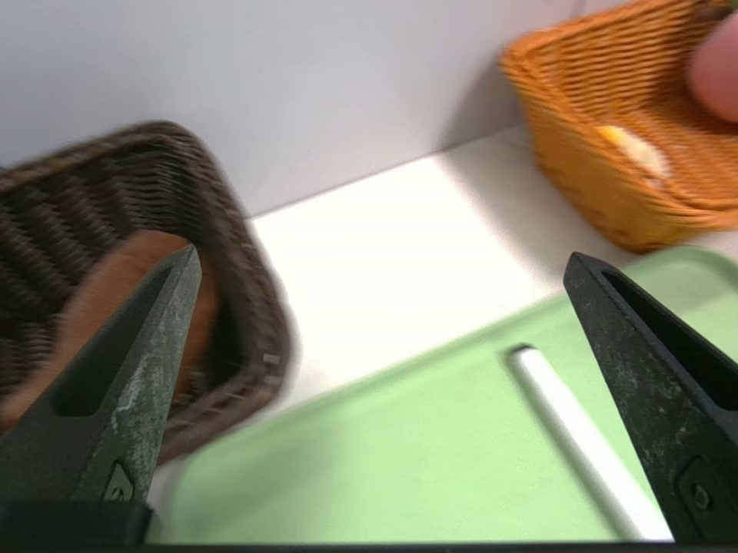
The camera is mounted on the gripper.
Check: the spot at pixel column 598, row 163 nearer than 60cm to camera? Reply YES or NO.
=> YES
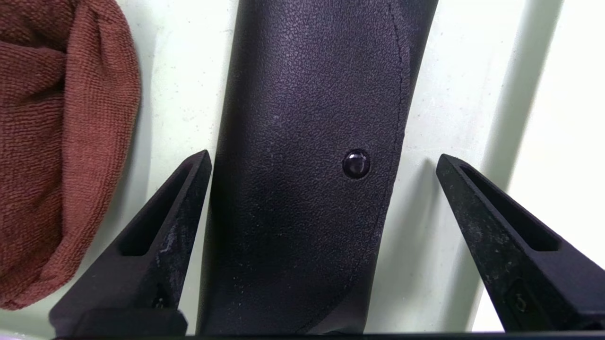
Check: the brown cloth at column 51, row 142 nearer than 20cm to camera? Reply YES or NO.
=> YES
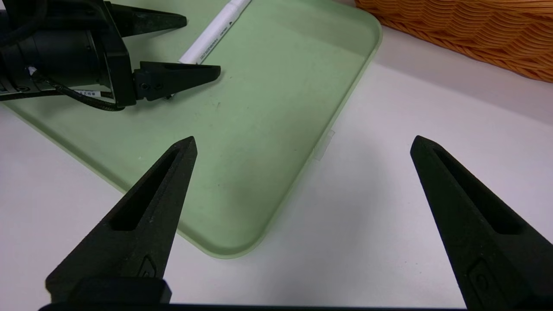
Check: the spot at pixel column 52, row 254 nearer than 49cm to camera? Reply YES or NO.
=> YES
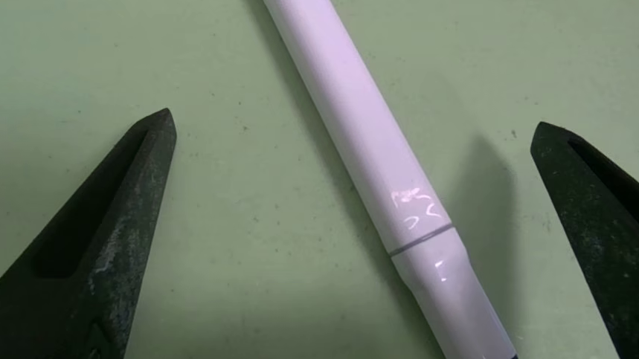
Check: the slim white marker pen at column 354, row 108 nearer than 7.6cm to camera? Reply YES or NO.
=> NO
